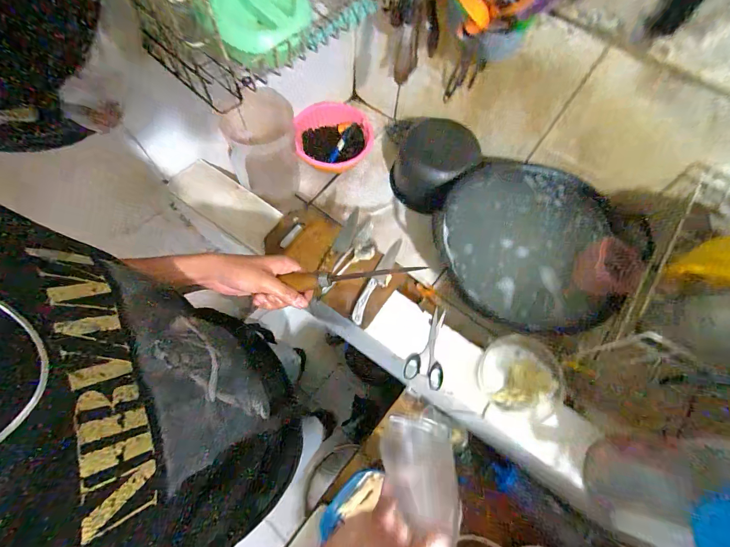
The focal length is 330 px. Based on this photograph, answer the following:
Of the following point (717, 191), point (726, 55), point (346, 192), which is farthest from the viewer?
point (346, 192)

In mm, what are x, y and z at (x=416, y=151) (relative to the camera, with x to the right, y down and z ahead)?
(145, -347, 936)

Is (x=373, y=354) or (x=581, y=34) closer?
(x=581, y=34)

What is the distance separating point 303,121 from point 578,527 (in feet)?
3.772

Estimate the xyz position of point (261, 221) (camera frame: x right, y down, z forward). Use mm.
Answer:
(-228, -114, 728)

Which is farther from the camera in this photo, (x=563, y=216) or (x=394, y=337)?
(x=563, y=216)

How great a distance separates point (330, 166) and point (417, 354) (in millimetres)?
544

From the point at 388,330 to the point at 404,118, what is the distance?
70.2cm

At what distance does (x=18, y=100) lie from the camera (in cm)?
37.9

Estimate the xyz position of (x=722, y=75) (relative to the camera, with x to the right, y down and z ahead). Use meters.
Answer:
(0.583, -0.323, 0.538)

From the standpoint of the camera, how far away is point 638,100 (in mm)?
620

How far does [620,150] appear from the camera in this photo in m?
0.713

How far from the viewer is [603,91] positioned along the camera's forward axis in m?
0.633

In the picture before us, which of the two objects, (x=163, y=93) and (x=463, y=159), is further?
(x=463, y=159)

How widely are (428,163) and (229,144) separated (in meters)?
0.497

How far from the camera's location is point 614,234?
2.265ft

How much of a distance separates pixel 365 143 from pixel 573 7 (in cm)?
55.0

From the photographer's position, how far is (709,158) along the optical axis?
626mm

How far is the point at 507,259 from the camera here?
0.713 m

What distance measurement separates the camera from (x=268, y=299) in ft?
1.469

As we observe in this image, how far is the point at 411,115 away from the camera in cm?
100.1

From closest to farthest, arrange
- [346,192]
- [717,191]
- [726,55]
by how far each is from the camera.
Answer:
[726,55] < [717,191] < [346,192]

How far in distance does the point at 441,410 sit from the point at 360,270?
0.398m
